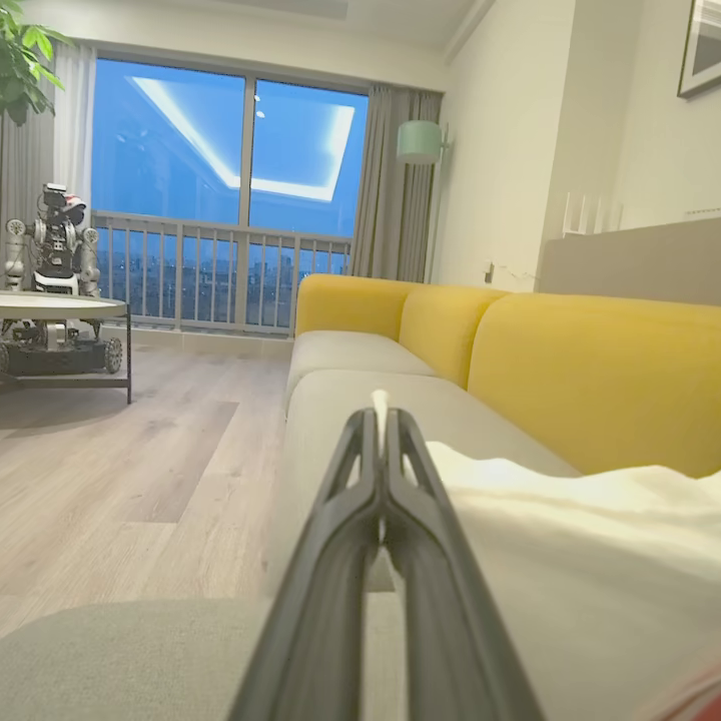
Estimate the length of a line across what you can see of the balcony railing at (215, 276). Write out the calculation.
Actual size ≈ 72.9 cm
Edge pixels: (210, 328), (222, 224)
Size in the image = √((222 - 210)² + (328 - 224)²) = 105 px
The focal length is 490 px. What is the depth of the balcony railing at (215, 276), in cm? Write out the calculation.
Depth = focal length × actual size / size in the image = 490 × 72.9 / 105 = 340.2 cm
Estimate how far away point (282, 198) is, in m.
3.49
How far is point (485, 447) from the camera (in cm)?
91.3
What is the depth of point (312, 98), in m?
3.42
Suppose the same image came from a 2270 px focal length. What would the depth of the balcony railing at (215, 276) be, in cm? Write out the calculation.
Depth = focal length × actual size / size in the image = 2270 × 72.9 / 105 = 1576.0 cm
